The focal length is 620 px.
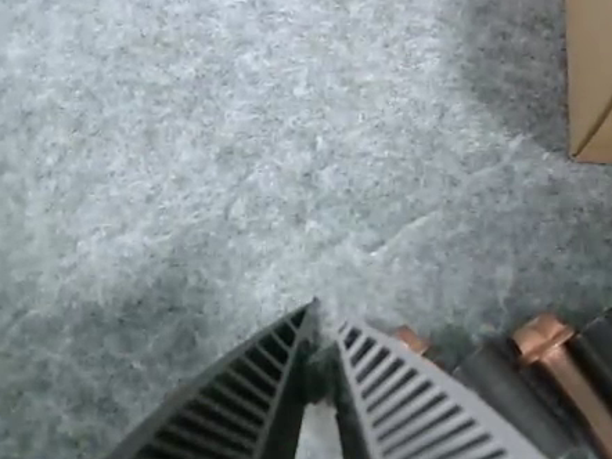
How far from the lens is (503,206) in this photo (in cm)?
18.6

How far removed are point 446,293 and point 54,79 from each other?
145mm

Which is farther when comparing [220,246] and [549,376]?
[220,246]

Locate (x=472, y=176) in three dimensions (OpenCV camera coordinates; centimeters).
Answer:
(5.2, -1.7, 19.0)

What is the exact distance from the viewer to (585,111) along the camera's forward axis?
0.179 meters

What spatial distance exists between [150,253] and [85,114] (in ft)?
0.180

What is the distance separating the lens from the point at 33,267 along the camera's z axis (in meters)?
0.189

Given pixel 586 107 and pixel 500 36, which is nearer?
pixel 586 107

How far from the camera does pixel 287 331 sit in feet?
0.420

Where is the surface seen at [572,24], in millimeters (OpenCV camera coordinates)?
(87, -67, 199)

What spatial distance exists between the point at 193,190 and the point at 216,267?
1.05 inches

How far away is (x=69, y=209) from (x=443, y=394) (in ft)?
0.451

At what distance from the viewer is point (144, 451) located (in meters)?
0.091

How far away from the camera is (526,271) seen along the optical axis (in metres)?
0.178

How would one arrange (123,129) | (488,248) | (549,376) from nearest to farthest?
(549,376)
(488,248)
(123,129)

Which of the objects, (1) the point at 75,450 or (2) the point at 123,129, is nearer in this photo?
(1) the point at 75,450

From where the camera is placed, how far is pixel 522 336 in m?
0.161

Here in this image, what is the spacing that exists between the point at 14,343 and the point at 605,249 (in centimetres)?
17.1

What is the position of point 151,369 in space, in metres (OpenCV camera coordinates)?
(-0.042, 0.038, 0.175)

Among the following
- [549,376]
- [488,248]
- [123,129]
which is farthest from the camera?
[123,129]

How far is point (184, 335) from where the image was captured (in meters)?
0.178

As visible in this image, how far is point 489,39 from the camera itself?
0.686 feet
